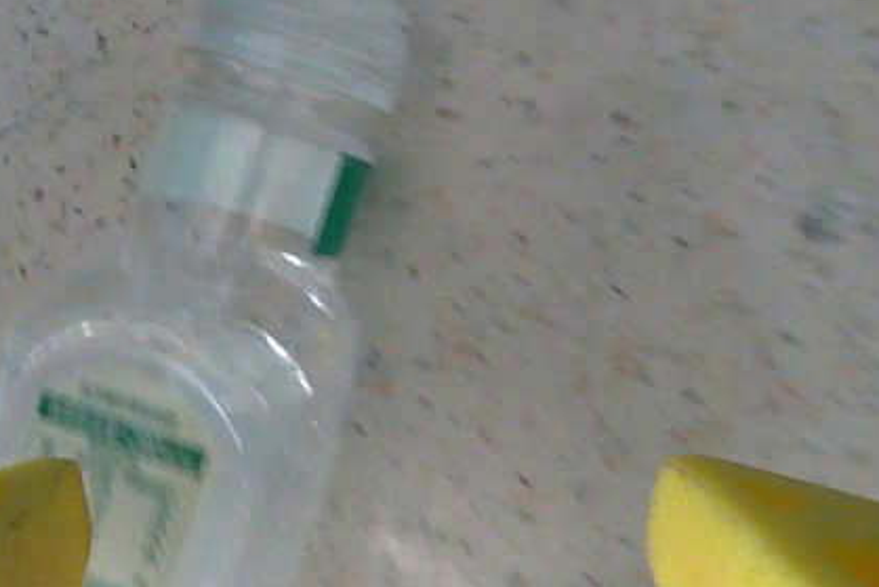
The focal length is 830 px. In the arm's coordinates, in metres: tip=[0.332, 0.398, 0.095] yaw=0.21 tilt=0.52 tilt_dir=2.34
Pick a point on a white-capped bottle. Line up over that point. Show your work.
White-capped bottle: pixel (190, 369)
Spot straight below the gripper: (478, 352)
Offset right in the image: about -0.036 m
Offset up in the image: about 0.007 m (measured in the arm's xy plane; from this camera angle, the point appears below the landing spot)
Image right, in the arm's axes = (cos(yaw), sin(yaw)) = (cos(0.21), sin(0.21)) = (0.978, 0.208)
Image up, in the arm's axes = (-sin(yaw), cos(yaw)) = (-0.208, 0.978)
Move = offset right * image right + offset up * image up = -0.036 * (0.978, 0.208) + 0.007 * (-0.208, 0.978) = (-0.037, -0.001) m
Goal = tip + move = (0.332, 0.398) + (-0.037, -0.001) = (0.295, 0.397) m
Distance to move = sqrt((-0.037)^2 + (-0.001)^2) = 0.037 m
Lined up to begin with (within 0.02 m)? 0.037 >= 0.02, so no
